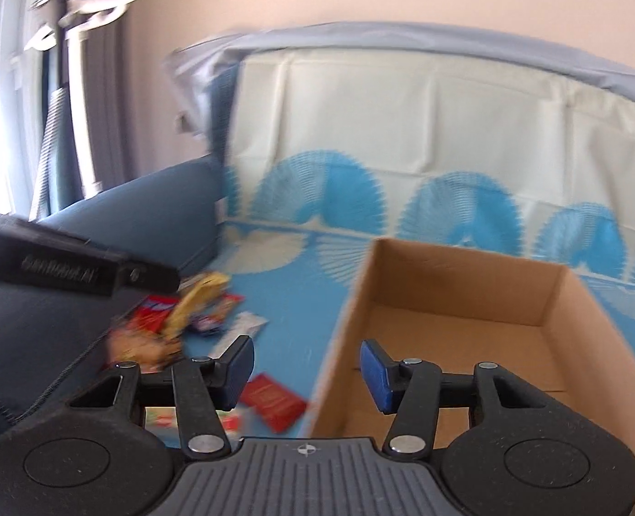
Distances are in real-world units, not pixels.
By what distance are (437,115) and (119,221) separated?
0.596 metres

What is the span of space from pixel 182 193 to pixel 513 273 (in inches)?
21.58

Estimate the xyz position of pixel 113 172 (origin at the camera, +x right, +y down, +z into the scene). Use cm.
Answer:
(-63.5, -27.3, 90.8)

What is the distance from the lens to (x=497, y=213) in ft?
2.041

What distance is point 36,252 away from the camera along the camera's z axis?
0.099 meters

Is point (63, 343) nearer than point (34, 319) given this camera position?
No

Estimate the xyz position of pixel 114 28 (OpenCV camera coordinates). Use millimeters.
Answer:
(-615, -714, 732)

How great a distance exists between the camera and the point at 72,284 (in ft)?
0.397

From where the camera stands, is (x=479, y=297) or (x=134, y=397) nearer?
(x=134, y=397)

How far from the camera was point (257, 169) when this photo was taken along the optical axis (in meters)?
0.684

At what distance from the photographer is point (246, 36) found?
2.165ft

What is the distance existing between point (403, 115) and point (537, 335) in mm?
467

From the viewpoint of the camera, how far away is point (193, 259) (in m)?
0.588

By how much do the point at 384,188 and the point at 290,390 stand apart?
43.5cm

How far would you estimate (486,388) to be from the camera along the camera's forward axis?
0.075 metres

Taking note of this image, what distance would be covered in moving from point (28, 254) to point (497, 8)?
3.250ft

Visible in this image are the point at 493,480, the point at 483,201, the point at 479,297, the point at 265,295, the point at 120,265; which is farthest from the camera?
the point at 483,201

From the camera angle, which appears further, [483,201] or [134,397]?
[483,201]

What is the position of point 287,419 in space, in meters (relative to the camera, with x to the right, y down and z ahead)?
(-0.030, 0.166, 0.323)

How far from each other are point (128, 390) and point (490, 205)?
2.270 feet

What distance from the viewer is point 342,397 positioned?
293mm

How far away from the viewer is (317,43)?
0.627 metres

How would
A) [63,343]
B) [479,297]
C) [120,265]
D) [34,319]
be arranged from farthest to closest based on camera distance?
[479,297] > [63,343] > [34,319] > [120,265]
